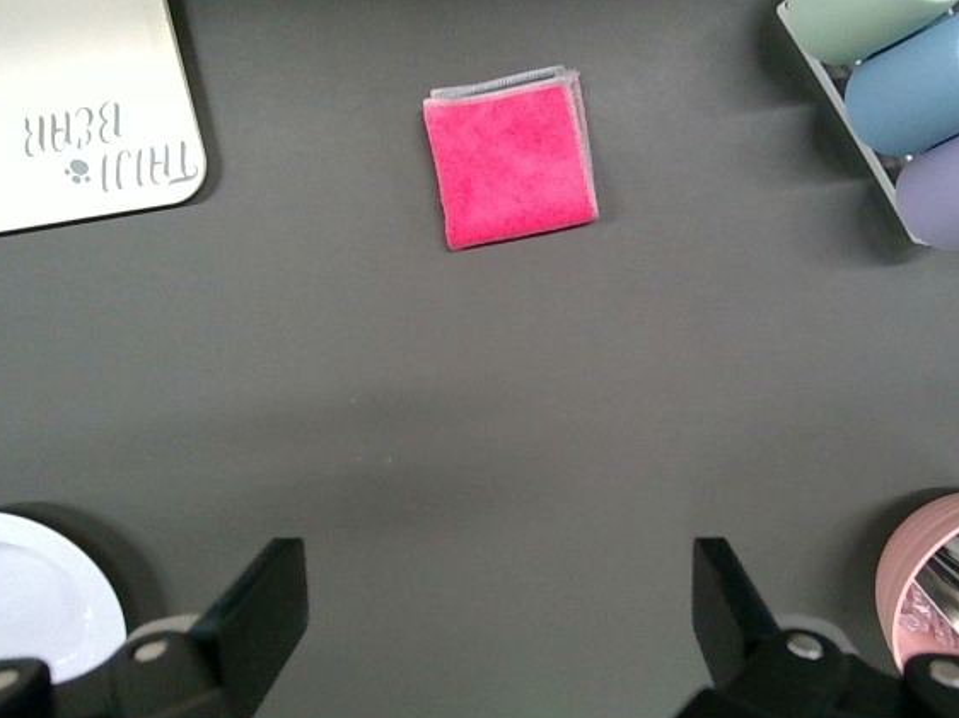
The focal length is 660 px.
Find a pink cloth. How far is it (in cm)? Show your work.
Position in the image: (511, 154)
Opposite edges: (497, 78), (526, 236)
Size in the image = √((526 − 497)² + (236 − 78)²) = 161 px
Real size ≈ 12.2 cm
Distance from the camera = focal length × real size / size in the image = 660 × 12.2 / 161 = 50.0 cm
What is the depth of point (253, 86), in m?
0.512
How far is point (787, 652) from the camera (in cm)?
10.2
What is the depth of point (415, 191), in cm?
52.7
